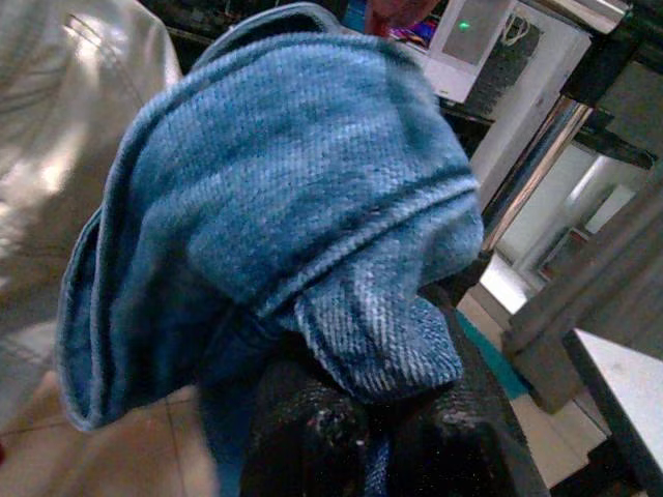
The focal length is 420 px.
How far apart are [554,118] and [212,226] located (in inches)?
12.89

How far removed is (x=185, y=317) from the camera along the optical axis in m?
0.084

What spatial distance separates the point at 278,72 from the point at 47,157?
0.301 meters

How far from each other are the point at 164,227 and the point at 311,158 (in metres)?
0.030

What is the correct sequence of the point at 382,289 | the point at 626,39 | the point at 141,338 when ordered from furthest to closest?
the point at 626,39
the point at 141,338
the point at 382,289

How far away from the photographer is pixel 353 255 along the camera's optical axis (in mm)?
62

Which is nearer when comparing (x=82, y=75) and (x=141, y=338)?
(x=141, y=338)

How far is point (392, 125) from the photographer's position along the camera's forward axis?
69mm

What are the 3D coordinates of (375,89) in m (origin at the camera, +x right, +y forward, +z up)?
(0.007, 0.070, 0.026)

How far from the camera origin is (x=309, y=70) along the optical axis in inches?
2.70

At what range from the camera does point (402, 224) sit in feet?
0.211

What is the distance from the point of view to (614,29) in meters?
0.249

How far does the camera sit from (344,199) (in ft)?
0.207

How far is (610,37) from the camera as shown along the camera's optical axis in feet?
0.841

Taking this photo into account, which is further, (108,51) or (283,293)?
(108,51)

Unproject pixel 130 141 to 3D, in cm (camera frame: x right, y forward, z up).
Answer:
(-3.5, 7.2, 1.8)

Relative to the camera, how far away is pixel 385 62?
0.236ft

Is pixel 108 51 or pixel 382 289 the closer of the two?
pixel 382 289

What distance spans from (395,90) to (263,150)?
0.025m

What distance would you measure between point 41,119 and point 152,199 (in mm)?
284

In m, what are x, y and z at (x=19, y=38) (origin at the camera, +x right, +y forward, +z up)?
(-0.192, 0.259, 0.125)

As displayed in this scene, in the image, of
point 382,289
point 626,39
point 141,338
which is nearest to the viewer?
point 382,289
